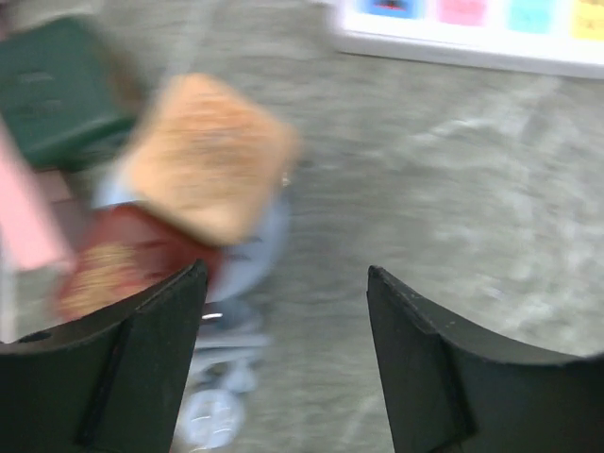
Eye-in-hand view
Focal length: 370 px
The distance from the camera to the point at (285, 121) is twenty-three centimetres.
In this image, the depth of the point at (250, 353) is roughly twenty-five centimetres.
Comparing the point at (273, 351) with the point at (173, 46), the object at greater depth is the point at (273, 351).
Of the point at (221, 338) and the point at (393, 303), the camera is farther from the point at (221, 338).
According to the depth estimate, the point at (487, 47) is twenty-two centimetres from the camera.
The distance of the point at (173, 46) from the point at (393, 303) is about twenty centimetres.
